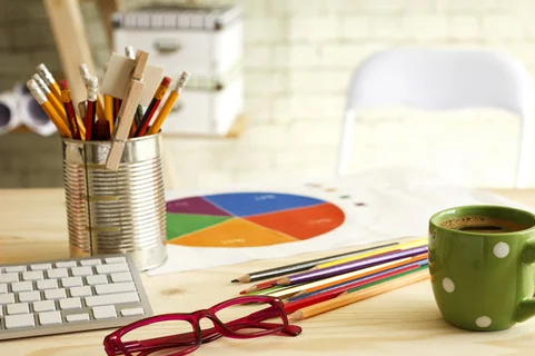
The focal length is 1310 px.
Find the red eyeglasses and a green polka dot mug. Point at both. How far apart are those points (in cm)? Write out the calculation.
Red eyeglasses: at (190, 332), depth ≈ 89.6 cm
Green polka dot mug: at (491, 266), depth ≈ 88.4 cm
Difference in the image plane ≈ 21.0 cm
Depth difference = 89.6 - 88.4 = 1.2 cm
Total distance = √(difference in the image plane² + depth difference²) = √(21.0² + 1.2²) = 21.0 cm
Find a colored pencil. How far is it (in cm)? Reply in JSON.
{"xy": [335, 280], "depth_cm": 98.4}
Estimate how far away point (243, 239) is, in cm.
111.6
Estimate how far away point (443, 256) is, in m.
0.903
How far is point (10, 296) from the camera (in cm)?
93.8
